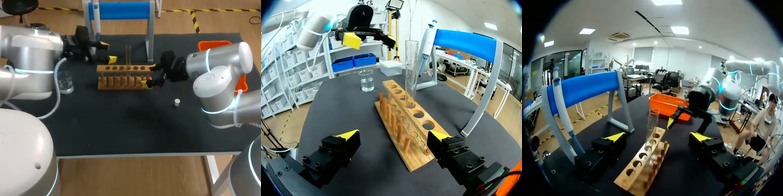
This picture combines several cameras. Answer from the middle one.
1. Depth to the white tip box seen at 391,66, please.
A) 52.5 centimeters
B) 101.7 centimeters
A) 52.5 centimeters
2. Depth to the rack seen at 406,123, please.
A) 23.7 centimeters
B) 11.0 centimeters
A) 23.7 centimeters
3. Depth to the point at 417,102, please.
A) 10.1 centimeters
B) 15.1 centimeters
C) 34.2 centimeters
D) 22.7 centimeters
C) 34.2 centimeters
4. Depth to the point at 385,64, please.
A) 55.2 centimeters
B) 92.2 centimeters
A) 55.2 centimeters
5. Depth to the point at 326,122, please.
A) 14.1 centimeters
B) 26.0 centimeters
B) 26.0 centimeters
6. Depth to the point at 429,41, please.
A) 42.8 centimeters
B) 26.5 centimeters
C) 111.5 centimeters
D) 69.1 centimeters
B) 26.5 centimeters
